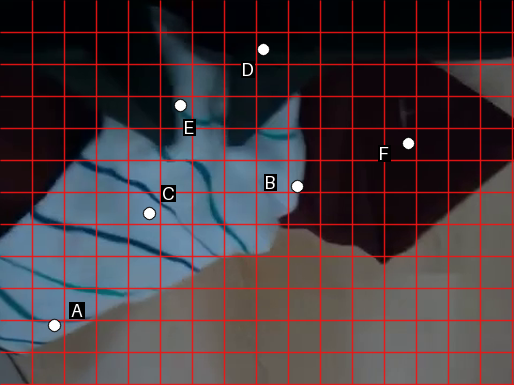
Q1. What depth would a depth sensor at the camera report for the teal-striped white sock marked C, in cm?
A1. approx. 10.9 centimetres

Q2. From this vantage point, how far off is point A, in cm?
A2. approx. 11.6 centimetres

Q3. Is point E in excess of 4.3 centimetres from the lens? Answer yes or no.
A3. yes

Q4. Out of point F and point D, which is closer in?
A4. point D

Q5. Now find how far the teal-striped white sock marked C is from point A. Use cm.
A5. approx. 5.5 centimetres

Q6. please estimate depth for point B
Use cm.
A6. approx. 11.8 centimetres

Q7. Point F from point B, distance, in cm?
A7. approx. 3.7 centimetres

